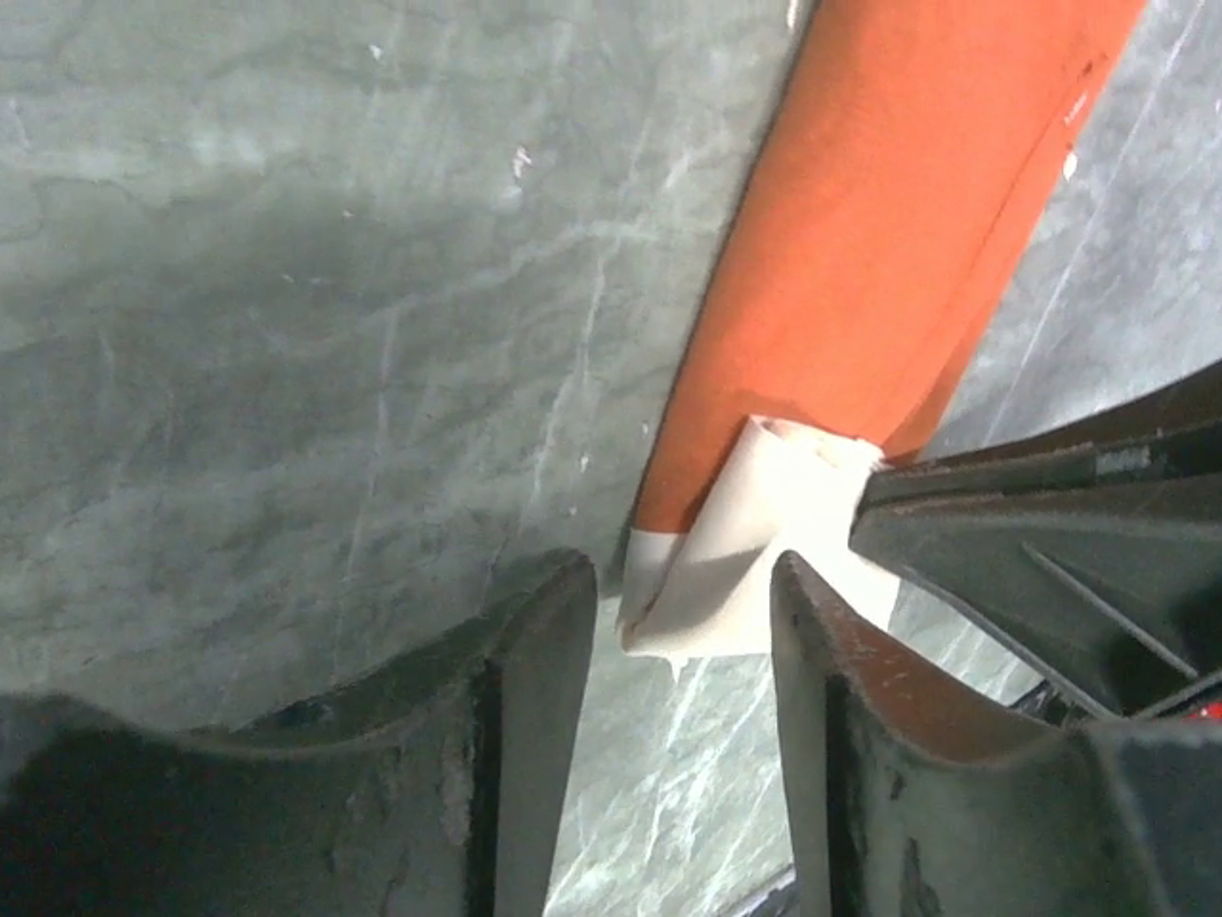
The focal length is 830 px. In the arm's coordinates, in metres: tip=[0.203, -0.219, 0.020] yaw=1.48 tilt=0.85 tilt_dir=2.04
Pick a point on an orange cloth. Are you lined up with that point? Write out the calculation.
Orange cloth: at (942, 90)
Where the gripper would land if it went straight down: (666, 556)
Gap right in the image ≈ 0.060 m
Gap up in the image ≈ 0.077 m
Image right, in the arm's axes = (cos(yaw), sin(yaw)) = (cos(1.48), sin(1.48)) = (0.091, 0.996)
Image up, in the arm's axes = (-sin(yaw), cos(yaw)) = (-0.996, 0.091)
Move = gap right × image right + gap up × image up = 0.060 × (0.091, 0.996) + 0.077 × (-0.996, 0.091) = (-0.071, 0.067) m
Goal = tip + move = (0.203, -0.219) + (-0.071, 0.067) = (0.132, -0.152) m
Distance to move = √((-0.071)² + 0.067²) = 0.098 m
Lined up (within 0.02 m)? 0.098 ≥ 0.02, so no
